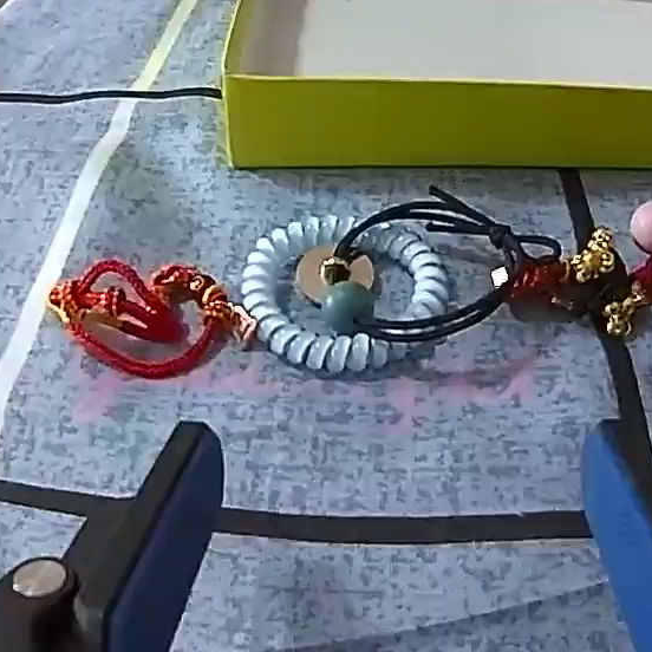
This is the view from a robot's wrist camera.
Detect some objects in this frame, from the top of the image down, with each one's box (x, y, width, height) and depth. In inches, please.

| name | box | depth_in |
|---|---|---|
| black cord bracelet | [325, 185, 237, 159] | 7.9 |
| red braided bracelet | [47, 259, 206, 120] | 6.7 |

